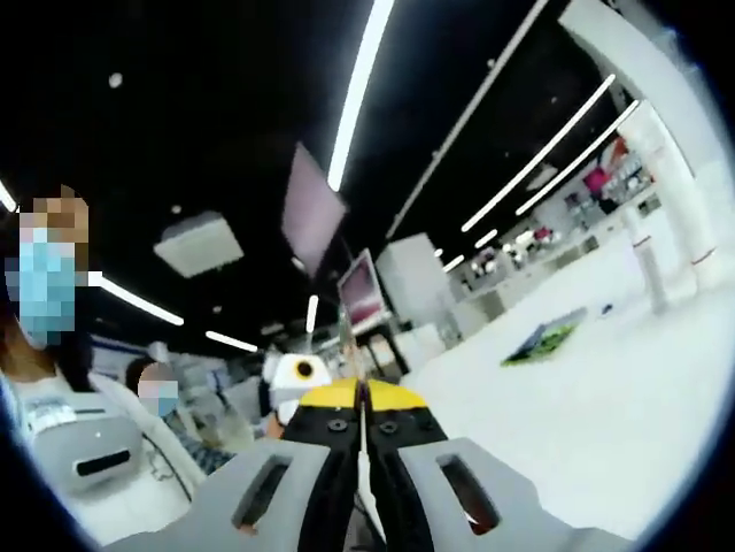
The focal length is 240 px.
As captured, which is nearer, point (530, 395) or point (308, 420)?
point (308, 420)

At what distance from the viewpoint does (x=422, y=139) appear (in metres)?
2.739

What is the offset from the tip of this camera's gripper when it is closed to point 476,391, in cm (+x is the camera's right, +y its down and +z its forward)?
(14.4, 10.7, 16.1)

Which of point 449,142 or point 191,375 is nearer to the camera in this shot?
point 449,142

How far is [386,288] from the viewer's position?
5167 mm

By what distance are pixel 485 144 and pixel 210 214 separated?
388.2 centimetres

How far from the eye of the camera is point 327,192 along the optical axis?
2.595 ft

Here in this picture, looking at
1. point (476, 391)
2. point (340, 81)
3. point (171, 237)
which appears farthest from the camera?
point (171, 237)

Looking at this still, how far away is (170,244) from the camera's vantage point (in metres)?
2.069

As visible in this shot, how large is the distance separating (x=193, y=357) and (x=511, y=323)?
5.915 meters

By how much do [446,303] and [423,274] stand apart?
2.306 ft

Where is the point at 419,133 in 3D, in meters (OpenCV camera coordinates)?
(0.683, -1.777, 2.644)

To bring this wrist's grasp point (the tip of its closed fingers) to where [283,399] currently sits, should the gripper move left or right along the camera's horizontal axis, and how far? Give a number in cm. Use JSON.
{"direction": "left", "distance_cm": 10.6}

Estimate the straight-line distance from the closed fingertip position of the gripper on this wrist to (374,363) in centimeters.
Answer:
174.9

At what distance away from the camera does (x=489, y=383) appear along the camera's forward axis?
0.289 meters

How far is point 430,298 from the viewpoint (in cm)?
440.5

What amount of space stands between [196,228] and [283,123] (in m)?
1.411

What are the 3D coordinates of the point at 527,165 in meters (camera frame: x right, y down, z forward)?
(3.159, -2.149, 3.615)

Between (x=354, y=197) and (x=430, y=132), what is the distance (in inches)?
57.17

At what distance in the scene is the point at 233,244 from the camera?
2.694 metres

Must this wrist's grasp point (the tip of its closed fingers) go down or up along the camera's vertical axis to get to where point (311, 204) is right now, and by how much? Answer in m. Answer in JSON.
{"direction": "up", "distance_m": 0.336}

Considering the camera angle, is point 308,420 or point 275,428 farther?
point 275,428

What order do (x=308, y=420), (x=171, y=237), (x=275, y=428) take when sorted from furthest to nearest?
1. (x=171, y=237)
2. (x=275, y=428)
3. (x=308, y=420)

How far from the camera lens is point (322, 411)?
0.077 m

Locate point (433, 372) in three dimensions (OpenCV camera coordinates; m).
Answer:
(0.159, 0.224, 0.521)

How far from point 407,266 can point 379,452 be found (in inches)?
183.62

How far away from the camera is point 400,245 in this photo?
477.9cm
